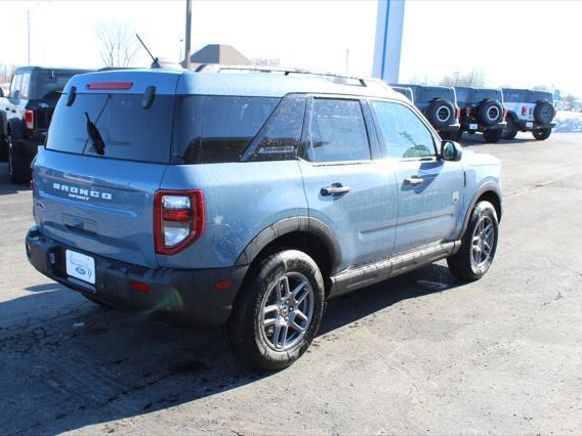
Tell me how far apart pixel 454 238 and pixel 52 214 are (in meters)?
3.62

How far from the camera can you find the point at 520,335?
4840mm

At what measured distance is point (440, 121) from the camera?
763 inches

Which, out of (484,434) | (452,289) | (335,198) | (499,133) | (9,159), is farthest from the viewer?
(499,133)

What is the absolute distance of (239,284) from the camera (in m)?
3.54

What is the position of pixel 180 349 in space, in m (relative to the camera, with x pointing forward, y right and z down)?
(4.18, -0.79, 0.94)

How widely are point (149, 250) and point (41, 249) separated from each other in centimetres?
109

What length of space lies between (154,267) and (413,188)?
244cm

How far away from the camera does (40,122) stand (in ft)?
32.8

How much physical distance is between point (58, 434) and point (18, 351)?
114cm

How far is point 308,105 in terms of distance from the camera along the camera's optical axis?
13.5ft

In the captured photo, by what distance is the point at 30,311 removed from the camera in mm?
4704

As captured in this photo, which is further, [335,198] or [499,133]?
[499,133]

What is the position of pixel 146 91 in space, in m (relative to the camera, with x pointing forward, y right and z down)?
(3.54, -0.88, -0.77)

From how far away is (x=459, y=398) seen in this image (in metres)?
3.75

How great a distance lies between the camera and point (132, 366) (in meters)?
3.87

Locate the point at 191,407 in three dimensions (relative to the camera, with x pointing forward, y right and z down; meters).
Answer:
(3.42, -0.58, 1.11)

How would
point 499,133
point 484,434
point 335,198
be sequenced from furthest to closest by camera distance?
point 499,133, point 335,198, point 484,434

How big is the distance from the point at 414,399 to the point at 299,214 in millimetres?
1375

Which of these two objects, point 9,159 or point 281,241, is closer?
point 281,241

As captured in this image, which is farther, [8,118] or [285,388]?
[8,118]

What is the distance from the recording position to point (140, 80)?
11.9 ft

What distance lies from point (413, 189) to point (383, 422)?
2130 millimetres
